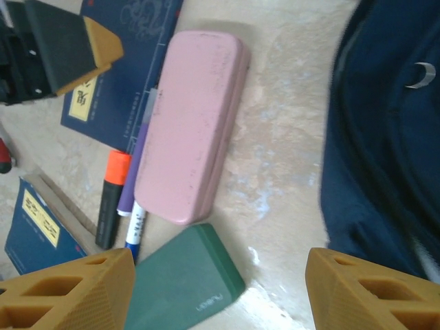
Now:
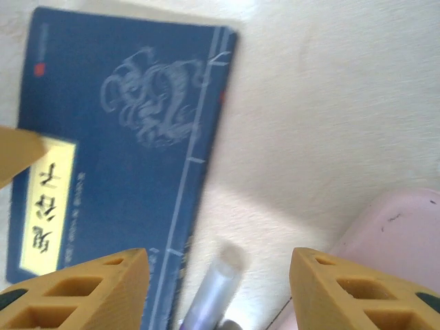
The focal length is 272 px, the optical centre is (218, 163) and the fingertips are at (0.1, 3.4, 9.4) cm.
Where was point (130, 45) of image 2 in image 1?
out of view
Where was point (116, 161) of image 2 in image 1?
[124, 52]
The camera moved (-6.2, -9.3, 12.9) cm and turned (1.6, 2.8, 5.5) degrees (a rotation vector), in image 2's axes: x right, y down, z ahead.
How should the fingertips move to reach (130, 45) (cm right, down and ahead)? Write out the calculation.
Same point in image 1: out of view, so can't triangulate
Depth ≈ 15.4 cm
Right of the camera = (x - centre x) × depth / focal length = (130 - 218) × 15.4 / 272 = -5.0 cm
Down from the camera = (y - centre y) × depth / focal length = (45 - 163) × 15.4 / 272 = -6.7 cm
Offset = (right, down, depth) - fingertips = (-5.0, -6.7, 15.4) - (0.1, 3.4, 9.4) = (-5.1, -10.1, 6.0) cm
Between the fingers? no
